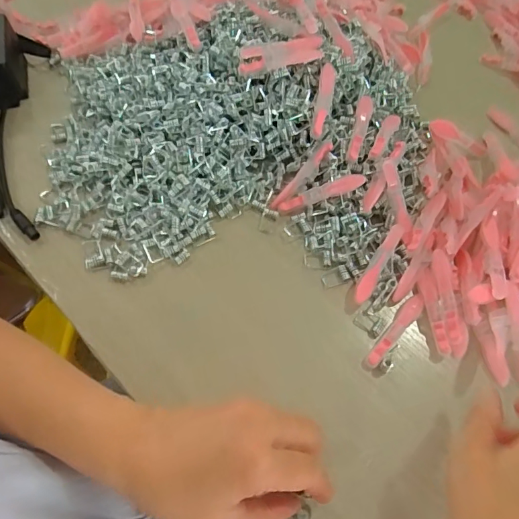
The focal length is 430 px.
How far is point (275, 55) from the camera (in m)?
0.399
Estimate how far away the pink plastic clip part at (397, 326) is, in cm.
34.7
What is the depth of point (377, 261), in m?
0.357
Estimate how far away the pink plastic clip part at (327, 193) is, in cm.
38.6
